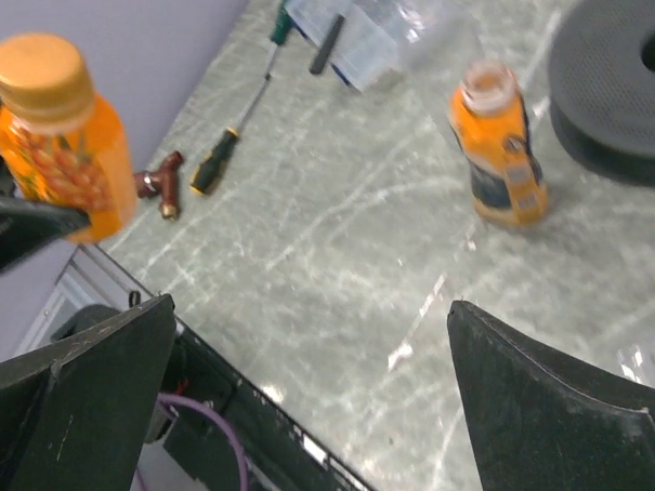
Input: Tell me the distance between the camera and the stubby bottle located at (65,154). Give it in cm. Number only.
Output: 23.4
Input: Measure how far the stubby bottle located at (65,154) and the point at (113,408) are from each other. Give it in cm. Number only.
Output: 17.2
Input: Give me the range from the camera to the point at (174,288). Give it in cm. Number only.
Output: 64.0
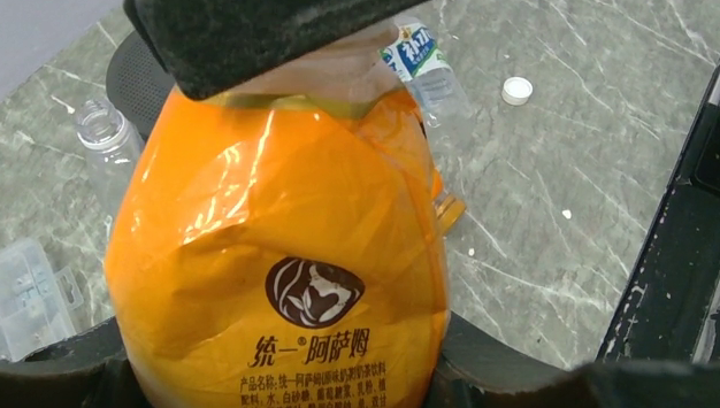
Input: Tell me the distance between the camera and the orange bottle located at (282,263). Give it in cm. Number only.
Output: 6.1
Input: Measure how far the point at (15,269) and the orange bottle located at (282,263) are from each other. Give it in cm. Number only.
Output: 48.1
Input: Give me the range from the camera to the point at (424,355). Give it in cm. Number only.
Output: 7.2
